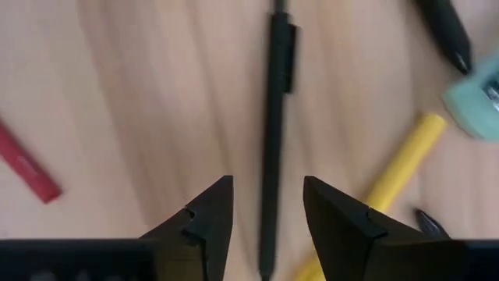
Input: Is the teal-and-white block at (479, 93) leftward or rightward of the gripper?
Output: right
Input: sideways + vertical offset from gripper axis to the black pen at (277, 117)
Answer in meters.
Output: 0.004 m right / 0.025 m up
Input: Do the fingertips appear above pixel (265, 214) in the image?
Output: yes
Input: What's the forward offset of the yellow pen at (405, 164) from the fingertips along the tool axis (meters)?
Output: 0.015 m
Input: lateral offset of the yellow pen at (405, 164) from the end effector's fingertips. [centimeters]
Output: 6.7 cm right
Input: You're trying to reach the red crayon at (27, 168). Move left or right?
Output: left
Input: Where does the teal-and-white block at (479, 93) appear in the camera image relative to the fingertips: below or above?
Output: above
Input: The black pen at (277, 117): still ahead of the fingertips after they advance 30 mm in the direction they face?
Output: no
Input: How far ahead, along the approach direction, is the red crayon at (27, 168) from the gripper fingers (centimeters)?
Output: 1.7 cm
